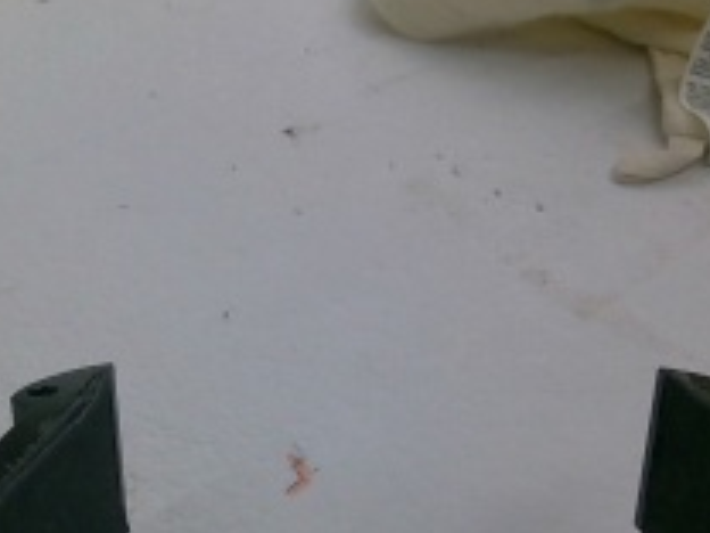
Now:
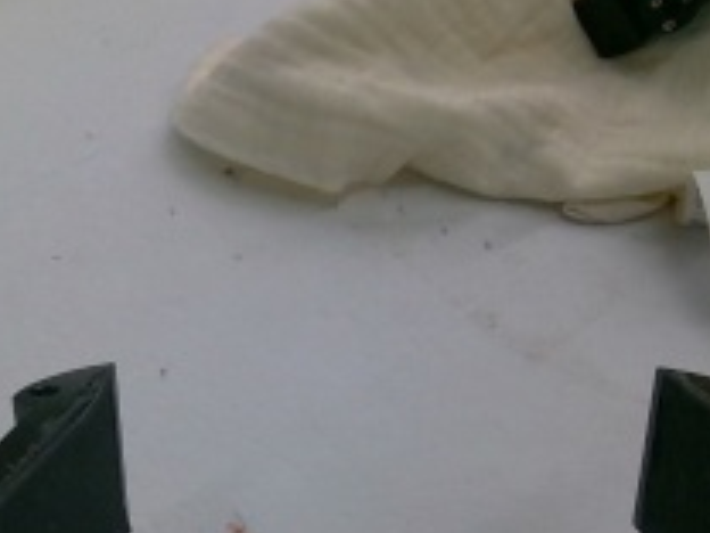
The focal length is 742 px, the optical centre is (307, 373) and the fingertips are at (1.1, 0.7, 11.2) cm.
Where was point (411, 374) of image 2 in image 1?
[463, 325]
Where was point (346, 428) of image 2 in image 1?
[400, 373]
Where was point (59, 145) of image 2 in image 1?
[124, 102]
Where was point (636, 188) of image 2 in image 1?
[687, 151]
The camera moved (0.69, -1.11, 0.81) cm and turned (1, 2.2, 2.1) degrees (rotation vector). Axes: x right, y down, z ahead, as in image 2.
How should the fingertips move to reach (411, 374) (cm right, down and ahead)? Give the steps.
Same point in image 1: (463, 325)
Lens distortion: small
Without the rotation = (463, 325) rotated by (-1, -2.2, -2.1) degrees = (432, 333)
Shift in y = 333 - 374 = -41 px
Pixels from centre = 333 - 373 = -40 px
Depth = (focal length · move down - pixels from centre · move ahead) / shift = (742 · (-1.11) - (-40) · 0.81) / (-41) = (-823.62 - (-32.4)) / (-41) = -791.22 / (-41) = 19.3 cm
Right of the camera = (x - centre x) · depth / focal length = (411 - 307) · 19.3 / 742 = 2.7 cm
Down from the camera = (y - centre y) · depth / focal length = (374 - 373) · 19.3 / 742 = 0.0 cm
From the fingertips = (right, down, depth) - fingertips = (2.7, 0.0, 19.3) - (1.1, 0.7, 11.2) = (1.6, -0.7, 8.1) cm
Would closing now pinch that exact spot? no
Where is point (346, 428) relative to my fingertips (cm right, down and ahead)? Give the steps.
Same point in image 1: (400, 373)
Lens distortion: small
Without the rotation = (400, 373) rotated by (-1, -2.2, -2.1) degrees = (371, 383)
Shift in y = 383 - 428 = -45 px
Pixels from centre = 383 - 373 = 10 px
Depth = (focal length · move down - pixels from centre · move ahead) / shift = (742 · (-1.11) - 10 · 0.81) / (-45) = (-823.62 - 8.1) / (-45) = -831.72 / (-45) = 18.5 cm
Right of the camera = (x - centre x) · depth / focal length = (346 - 307) · 18.5 / 742 = 1.0 cm
Down from the camera = (y - centre y) · depth / focal length = (428 - 373) · 18.5 / 742 = 1.4 cm
From the fingertips = (right, down, depth) - fingertips = (1.0, 1.4, 18.5) - (1.1, 0.7, 11.2) = (-0.1, 0.7, 7.3) cm
Would closing now pinch that exact spot? no
